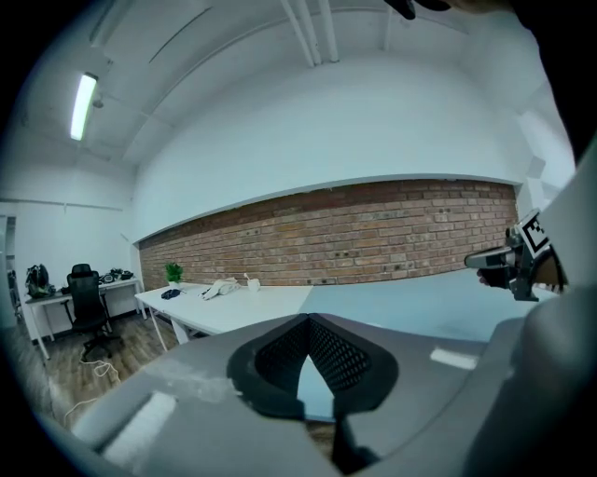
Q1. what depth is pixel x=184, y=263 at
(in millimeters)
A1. 1261mm

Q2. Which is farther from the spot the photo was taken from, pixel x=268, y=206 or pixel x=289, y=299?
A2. pixel x=268, y=206

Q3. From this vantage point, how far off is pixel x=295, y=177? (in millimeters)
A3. 804mm

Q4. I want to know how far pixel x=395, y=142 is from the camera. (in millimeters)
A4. 643mm

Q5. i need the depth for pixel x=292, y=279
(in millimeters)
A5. 968mm

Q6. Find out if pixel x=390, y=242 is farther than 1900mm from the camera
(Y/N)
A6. N

